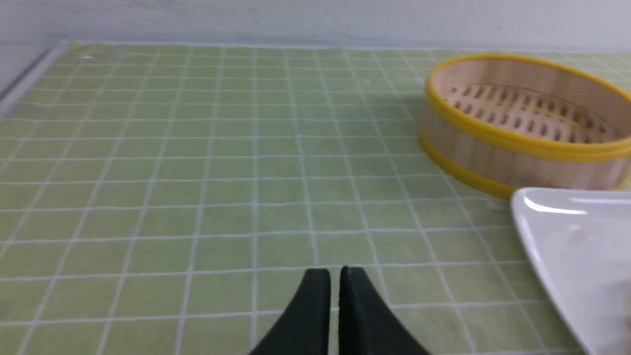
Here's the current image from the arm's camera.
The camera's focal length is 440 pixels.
**Report the depth value at the surface at (x=334, y=268). Answer in cm.**
34.8 centimeters.

**Which is at less depth: the surface at (x=448, y=146) or the surface at (x=391, y=87)?**
The surface at (x=448, y=146).

**Out of the surface at (x=297, y=248) and the surface at (x=168, y=309), which one is the farther away?**
The surface at (x=297, y=248).

